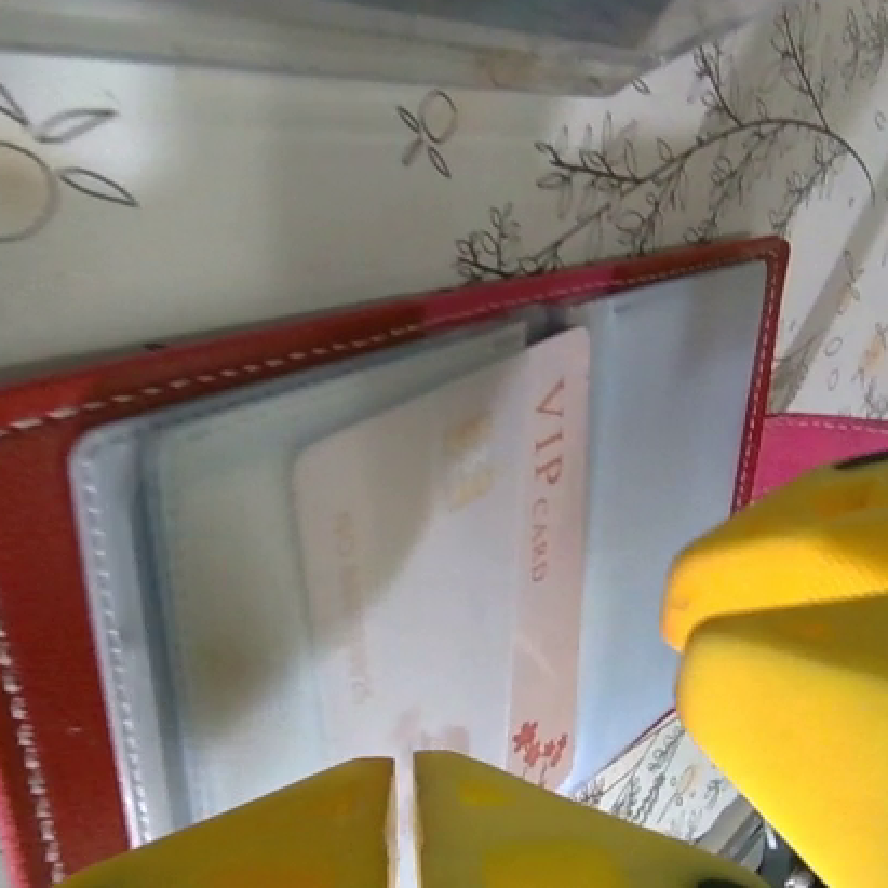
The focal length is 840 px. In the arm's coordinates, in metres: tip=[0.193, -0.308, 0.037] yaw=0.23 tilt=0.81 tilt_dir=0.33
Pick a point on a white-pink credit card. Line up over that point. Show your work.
White-pink credit card: pixel (426, 554)
Spot straight below the gripper: (311, 732)
Error right in the picture: about 0.020 m
Error up in the picture: about 0.017 m
Picture right, in the arm's axes = (cos(yaw), sin(yaw)) = (cos(0.23), sin(0.23)) = (0.974, 0.228)
Picture up, in the arm's axes = (-sin(yaw), cos(yaw)) = (-0.228, 0.974)
Move = error right * picture right + error up * picture up = 0.020 * (0.974, 0.228) + 0.017 * (-0.228, 0.974) = (0.016, 0.021) m
Target = tip + move = (0.193, -0.308) + (0.016, 0.021) = (0.209, -0.287) m
Distance to move = sqrt(0.016^2 + 0.021^2) = 0.026 m
Lined up before moving (within 0.02 m)? 0.026 >= 0.02, so no
